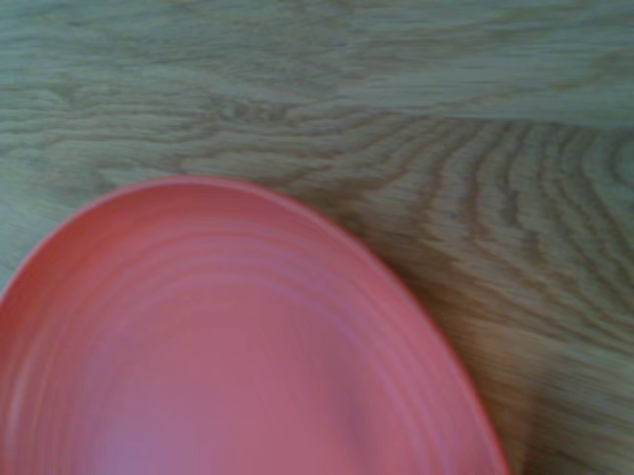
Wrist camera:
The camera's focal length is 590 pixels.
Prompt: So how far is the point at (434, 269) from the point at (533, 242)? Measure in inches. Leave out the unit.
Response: 1.0

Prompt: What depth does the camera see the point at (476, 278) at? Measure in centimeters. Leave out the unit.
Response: 14.9

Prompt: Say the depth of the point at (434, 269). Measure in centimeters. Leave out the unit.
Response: 15.4

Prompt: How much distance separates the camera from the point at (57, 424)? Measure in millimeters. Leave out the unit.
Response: 208

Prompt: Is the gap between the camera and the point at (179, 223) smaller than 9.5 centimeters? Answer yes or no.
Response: No.

